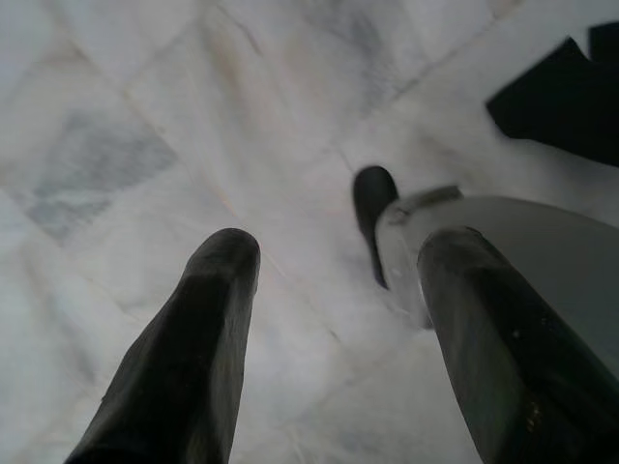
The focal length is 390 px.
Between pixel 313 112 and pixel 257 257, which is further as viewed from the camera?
pixel 313 112

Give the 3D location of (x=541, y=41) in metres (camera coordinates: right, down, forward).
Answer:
(0.333, -0.282, 0.563)

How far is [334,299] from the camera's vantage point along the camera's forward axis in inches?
24.11

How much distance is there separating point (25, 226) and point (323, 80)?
52.5 cm

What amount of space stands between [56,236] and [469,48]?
0.699 metres

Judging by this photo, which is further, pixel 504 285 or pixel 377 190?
pixel 377 190

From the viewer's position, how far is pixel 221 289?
0.071 m

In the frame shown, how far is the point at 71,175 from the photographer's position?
0.602m

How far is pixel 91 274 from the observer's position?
62.3cm

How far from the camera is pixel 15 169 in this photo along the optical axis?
0.603 meters

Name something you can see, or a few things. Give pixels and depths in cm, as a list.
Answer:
- white marble floor (117, 145): 59.3 cm

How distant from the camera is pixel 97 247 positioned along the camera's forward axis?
61.6 cm

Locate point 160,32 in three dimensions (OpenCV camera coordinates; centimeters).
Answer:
(-22.7, -30.0, 57.0)

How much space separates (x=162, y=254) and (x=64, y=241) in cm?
16.3

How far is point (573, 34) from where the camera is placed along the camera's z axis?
0.561 meters

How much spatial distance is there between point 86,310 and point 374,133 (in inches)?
21.39

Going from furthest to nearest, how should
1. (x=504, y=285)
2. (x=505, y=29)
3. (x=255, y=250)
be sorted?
(x=505, y=29) > (x=255, y=250) > (x=504, y=285)

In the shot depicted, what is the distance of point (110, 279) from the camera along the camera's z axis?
62.3cm
